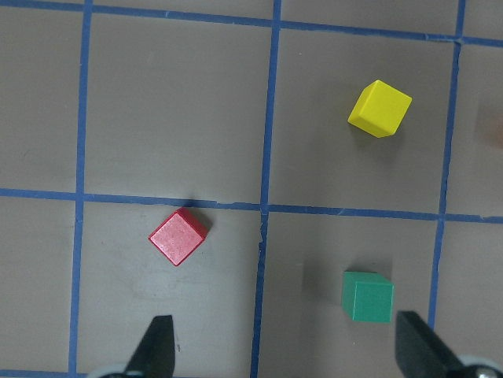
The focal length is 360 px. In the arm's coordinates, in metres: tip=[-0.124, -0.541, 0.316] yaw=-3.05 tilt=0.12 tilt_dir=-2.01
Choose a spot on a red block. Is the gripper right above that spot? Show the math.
Red block: pixel (179, 237)
Going straight down, the gripper lands at: (250, 231)
Offset right in the image ≈ -0.086 m
Offset up in the image ≈ 0.001 m
Image right, in the arm's axes = (cos(yaw), sin(yaw)) = (cos(-3.05), sin(-3.05)) = (-0.996, -0.091)
Image up, in the arm's axes = (-sin(yaw), cos(yaw)) = (0.091, -0.996)
Move = offset right * image right + offset up * image up = -0.086 * (-0.996, -0.091) + 0.001 * (0.091, -0.996) = (0.086, 0.007) m
Target = tip + move = (-0.124, -0.541) + (0.086, 0.007) = (-0.038, -0.534) m
Length of the move = sqrt(0.086^2 + 0.007^2) = 0.086 m
Lined up (within 0.02 m)? 0.086 >= 0.02, so no
